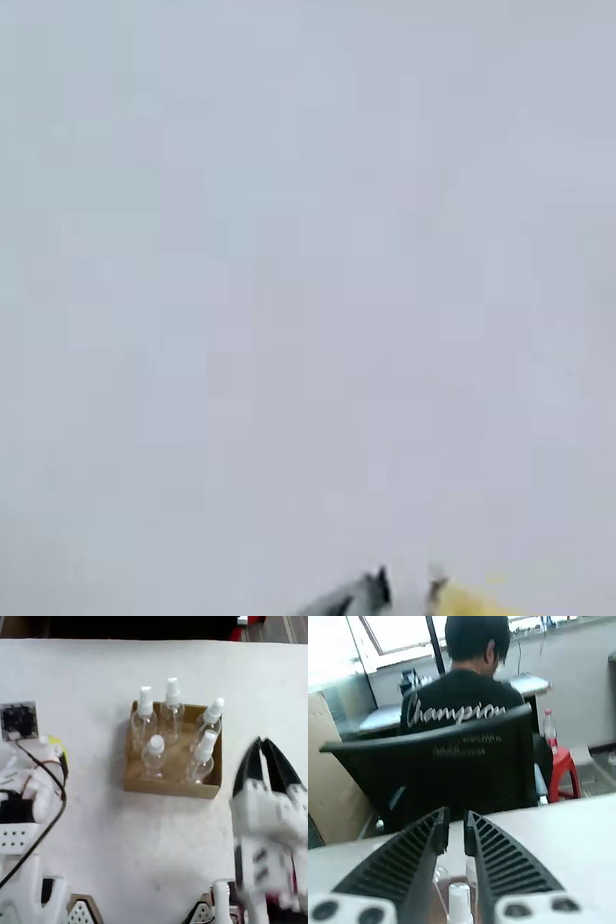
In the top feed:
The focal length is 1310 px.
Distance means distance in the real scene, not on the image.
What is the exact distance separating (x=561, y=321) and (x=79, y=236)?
11.0cm

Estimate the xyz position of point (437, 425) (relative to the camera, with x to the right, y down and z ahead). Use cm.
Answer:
(2.7, 2.5, 27.5)

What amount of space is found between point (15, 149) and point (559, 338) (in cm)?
13.5

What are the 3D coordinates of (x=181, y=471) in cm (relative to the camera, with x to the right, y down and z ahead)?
(-2.5, 3.4, 27.2)

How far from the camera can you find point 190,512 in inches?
10.52

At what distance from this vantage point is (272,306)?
0.963 ft

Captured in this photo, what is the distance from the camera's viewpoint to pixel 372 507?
10.43 inches

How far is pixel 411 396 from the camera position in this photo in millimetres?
279

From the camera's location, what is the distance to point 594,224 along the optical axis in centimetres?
30.2

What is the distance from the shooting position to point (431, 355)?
11.19 inches

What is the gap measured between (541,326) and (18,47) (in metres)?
0.149

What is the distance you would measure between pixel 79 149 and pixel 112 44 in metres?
0.034

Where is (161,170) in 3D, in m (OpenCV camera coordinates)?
(-0.034, -0.032, 0.316)

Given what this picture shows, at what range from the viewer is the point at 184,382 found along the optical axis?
284mm

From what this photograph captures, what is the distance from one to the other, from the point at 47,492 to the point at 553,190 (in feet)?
0.436

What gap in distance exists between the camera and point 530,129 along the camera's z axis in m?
0.319

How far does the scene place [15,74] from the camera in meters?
0.334

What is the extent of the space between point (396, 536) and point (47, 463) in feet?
0.238
